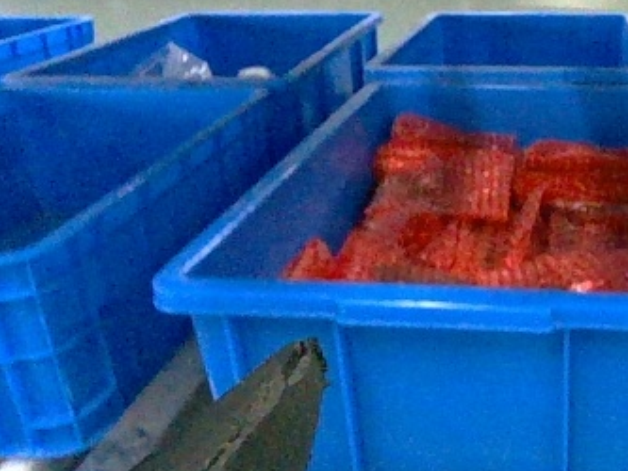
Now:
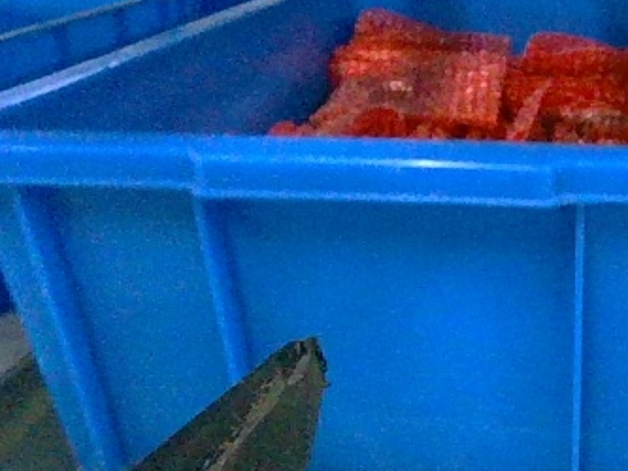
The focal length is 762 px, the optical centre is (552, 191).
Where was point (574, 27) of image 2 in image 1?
[567, 127]
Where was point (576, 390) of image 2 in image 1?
[565, 435]
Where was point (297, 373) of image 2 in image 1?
on the gripper
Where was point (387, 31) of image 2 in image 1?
[418, 131]
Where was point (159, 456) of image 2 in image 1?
on the gripper
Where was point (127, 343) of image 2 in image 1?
hidden
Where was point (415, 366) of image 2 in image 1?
[464, 419]
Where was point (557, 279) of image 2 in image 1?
[553, 369]
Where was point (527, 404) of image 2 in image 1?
[534, 442]
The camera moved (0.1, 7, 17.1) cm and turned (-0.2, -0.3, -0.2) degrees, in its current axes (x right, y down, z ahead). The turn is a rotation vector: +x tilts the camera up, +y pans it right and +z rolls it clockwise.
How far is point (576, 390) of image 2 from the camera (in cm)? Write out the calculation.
Match in image 1: (565, 435)
Lens distortion: small
With the camera's turn undone = (565, 435) rotated by (0.2, 0.3, 0.2) degrees = (568, 432)
Shift in y = 432 - 390 = 42 px
Pixels from centre = 432 - 191 = 241 px
Depth = (focal length * move down - pixels from centre * move ahead) / shift = (762 * 7 - 241 * 17.1) / 42 = (5334 - 4121.1) / 42 = 1212.9 / 42 = 28.9 cm
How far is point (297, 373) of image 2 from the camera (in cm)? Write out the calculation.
Match in image 1: it moves with the camera, so can't triangulate
Depth: about 8.9 cm
